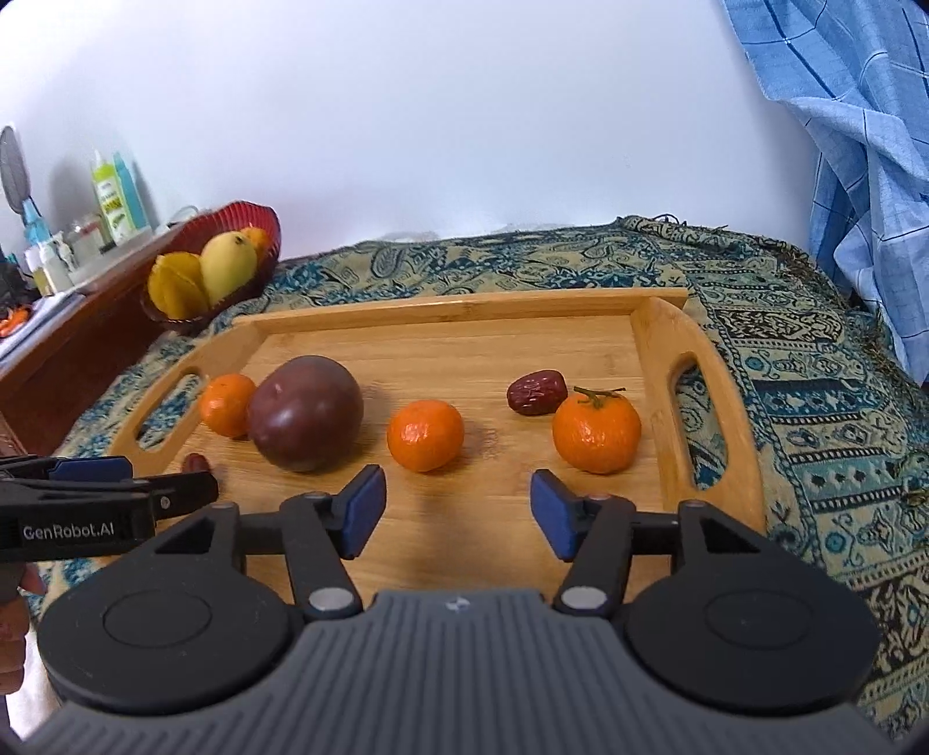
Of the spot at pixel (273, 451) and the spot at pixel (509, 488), the spot at pixel (273, 451) is higher.
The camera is 15.7 centimeters above the table.
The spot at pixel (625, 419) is 3.1 centimeters above the table.
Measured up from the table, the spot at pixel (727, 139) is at 10.7 centimeters.
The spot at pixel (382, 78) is 22.7 centimeters above the table.
